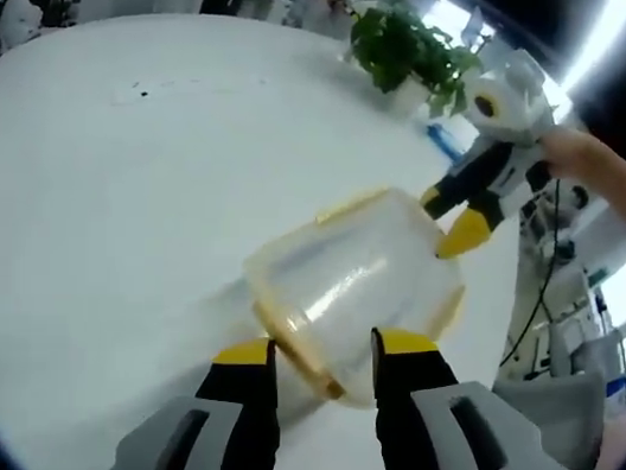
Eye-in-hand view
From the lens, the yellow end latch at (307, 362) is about 11 centimetres away.
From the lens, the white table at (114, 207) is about 16 centimetres away.
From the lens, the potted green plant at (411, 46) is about 40 centimetres away.
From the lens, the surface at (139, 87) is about 25 centimetres away.
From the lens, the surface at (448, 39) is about 41 centimetres away.
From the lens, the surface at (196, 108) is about 27 centimetres away.
